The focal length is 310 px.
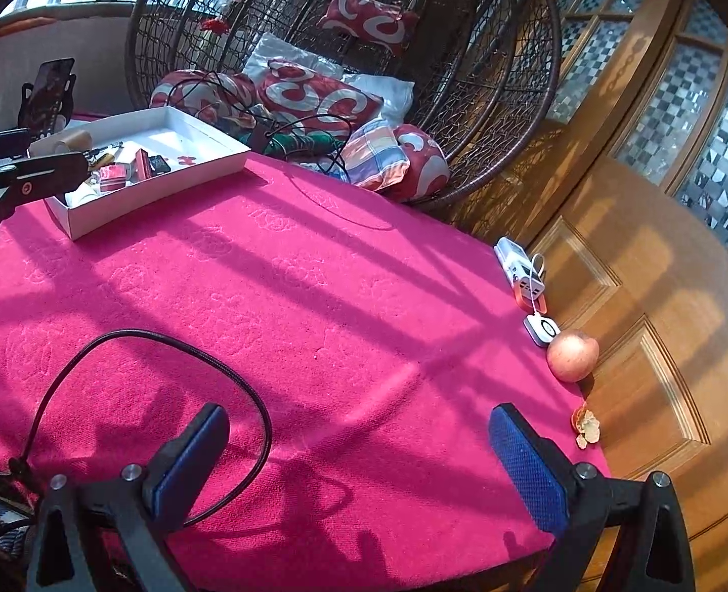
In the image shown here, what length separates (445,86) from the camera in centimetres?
79.9

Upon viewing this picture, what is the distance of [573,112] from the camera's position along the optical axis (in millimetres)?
531

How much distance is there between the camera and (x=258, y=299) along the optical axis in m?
0.280

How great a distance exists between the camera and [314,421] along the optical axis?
218 millimetres

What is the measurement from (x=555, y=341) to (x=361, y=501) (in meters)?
0.381

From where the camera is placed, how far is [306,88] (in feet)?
2.532

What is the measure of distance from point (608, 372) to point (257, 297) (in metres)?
0.521

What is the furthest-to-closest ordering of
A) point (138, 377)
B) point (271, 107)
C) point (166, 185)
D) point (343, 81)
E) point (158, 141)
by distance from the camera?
point (343, 81) > point (271, 107) > point (158, 141) > point (166, 185) > point (138, 377)

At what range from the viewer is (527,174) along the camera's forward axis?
25.90 inches

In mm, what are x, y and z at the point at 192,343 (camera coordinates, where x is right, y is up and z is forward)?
(-136, -36, 218)

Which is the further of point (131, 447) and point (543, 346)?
point (543, 346)

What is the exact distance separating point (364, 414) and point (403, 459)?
0.163 feet

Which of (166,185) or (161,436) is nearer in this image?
(161,436)

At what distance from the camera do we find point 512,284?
1.795 feet

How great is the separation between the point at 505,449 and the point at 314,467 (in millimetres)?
146

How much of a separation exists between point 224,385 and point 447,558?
0.219 meters

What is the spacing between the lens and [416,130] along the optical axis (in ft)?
2.013

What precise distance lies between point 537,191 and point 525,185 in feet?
0.171

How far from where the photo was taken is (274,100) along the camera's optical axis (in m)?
0.744

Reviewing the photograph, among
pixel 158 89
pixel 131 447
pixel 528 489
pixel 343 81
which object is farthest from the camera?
pixel 343 81

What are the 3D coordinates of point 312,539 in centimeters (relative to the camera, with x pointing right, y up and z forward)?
(-3.3, -15.5, 15.3)

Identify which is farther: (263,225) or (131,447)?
(263,225)

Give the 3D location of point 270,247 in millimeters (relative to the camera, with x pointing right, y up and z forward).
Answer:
(-105, 56, 340)
